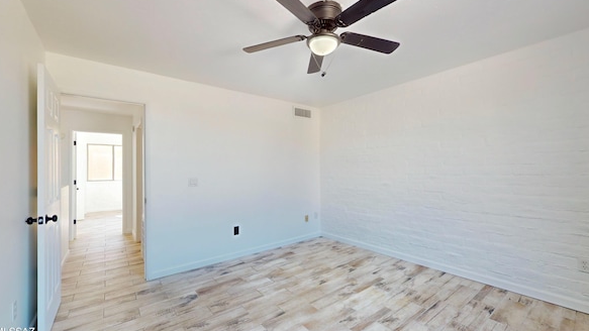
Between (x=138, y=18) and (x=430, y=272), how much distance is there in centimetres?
401

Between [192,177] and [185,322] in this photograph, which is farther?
[192,177]

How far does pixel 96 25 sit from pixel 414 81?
354 centimetres

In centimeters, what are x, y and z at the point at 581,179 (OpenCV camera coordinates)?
(259, 12, 238)

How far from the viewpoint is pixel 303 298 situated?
255 centimetres

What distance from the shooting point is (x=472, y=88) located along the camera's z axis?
9.76 ft

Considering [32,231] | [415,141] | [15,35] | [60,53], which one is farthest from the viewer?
[415,141]

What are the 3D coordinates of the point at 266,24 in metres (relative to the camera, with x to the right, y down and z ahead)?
(-0.23, -1.13, 2.00)

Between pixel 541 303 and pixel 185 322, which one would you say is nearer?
pixel 185 322

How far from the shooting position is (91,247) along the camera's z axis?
4020 mm

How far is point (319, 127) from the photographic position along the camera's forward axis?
4.85 m

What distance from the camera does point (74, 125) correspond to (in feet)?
14.9

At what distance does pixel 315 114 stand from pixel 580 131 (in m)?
3.32

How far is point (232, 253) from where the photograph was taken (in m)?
3.60

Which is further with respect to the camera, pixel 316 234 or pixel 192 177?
pixel 316 234

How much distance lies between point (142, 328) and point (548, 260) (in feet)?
12.4

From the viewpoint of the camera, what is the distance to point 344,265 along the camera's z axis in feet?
11.0

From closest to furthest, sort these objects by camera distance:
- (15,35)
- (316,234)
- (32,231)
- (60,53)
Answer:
(15,35), (32,231), (60,53), (316,234)

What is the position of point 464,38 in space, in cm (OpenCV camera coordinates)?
(155, -116, 236)

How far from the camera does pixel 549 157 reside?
253 cm

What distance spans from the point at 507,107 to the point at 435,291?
2092mm

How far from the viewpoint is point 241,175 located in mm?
3758

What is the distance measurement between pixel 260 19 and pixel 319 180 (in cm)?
332
